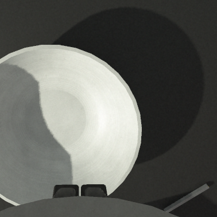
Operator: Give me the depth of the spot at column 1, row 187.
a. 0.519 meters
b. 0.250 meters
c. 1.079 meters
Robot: b
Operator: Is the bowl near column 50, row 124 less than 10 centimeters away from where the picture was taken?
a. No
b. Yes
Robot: a
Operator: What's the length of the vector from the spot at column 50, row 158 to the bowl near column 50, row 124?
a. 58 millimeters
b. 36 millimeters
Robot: b
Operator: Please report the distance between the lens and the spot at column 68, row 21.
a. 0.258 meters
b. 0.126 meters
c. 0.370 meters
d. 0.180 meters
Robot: a
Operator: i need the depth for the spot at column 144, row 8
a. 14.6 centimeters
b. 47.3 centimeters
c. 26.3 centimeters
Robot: c
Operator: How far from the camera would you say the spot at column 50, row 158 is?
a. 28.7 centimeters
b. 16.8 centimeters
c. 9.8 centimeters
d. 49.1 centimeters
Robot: a
